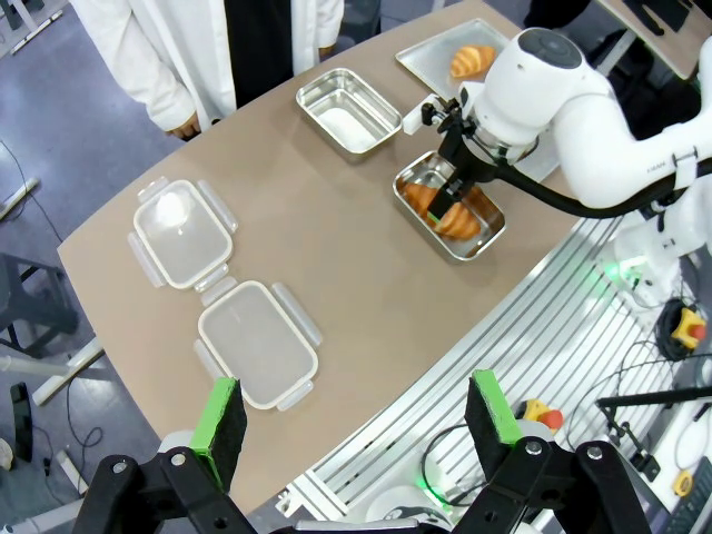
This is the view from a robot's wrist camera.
the point at (423, 478) depth value: 67.6 cm
the point at (403, 65) camera depth: 79.0 cm
depth diff the point at (87, 373) - the point at (488, 226): 68.9 cm
closer to viewer the point at (316, 213) vs the point at (567, 47): the point at (567, 47)
the point at (67, 404) camera distance: 132.4 cm
true distance the point at (67, 404) to the point at (87, 373): 18.0 cm
